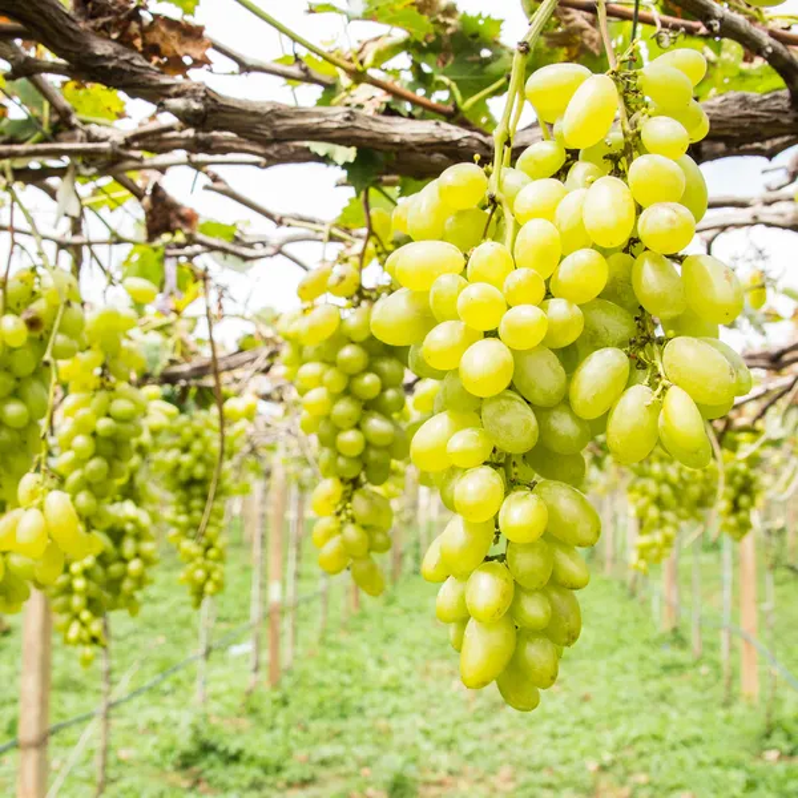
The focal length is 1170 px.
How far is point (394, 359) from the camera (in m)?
0.637
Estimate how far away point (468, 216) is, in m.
0.475
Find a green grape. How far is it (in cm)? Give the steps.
Location: (684, 430)
Edges: (669, 389), (697, 467)
Size in pixels = √((697 − 669)² + (467 − 389)²) = 83 px
Real size ≈ 3.0 cm
Distance from the camera = focal length × real size / size in pixels = 1170 × 3.0 / 83 = 42.3 cm
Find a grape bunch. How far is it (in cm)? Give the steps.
Location: (557, 349)
Edges: (483, 684), (616, 72)
Size in pixels = √((616 − 483)² + (684 − 72)²) = 626 px
Real size ≈ 23.7 cm
Distance from the camera = focal length × real size / size in pixels = 1170 × 23.7 / 626 = 44.3 cm
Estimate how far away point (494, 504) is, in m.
0.437
